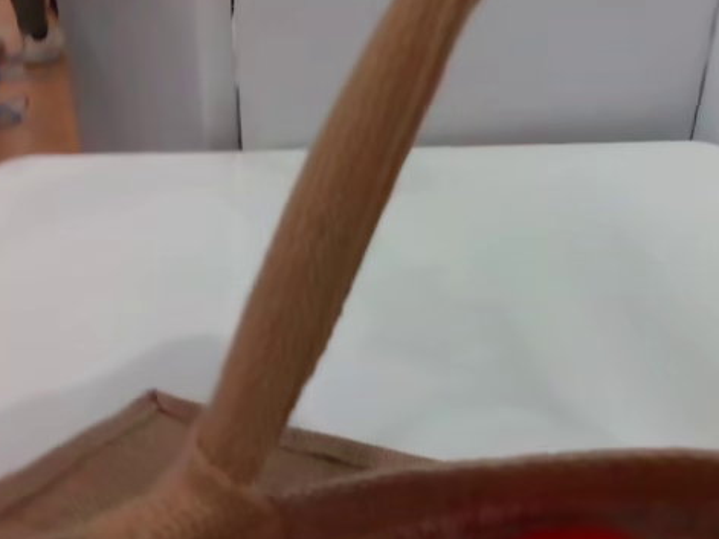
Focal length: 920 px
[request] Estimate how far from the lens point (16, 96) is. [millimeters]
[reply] The depth is 2983 mm.
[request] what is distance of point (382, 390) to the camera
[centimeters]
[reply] Approximately 46.8 cm.
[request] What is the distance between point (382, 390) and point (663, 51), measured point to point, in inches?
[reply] My estimate is 18.4 in.
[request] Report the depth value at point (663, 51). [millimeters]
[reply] Maybe 782 mm.
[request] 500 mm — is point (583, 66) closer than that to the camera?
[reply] No
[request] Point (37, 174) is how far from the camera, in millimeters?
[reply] 713 mm from the camera.
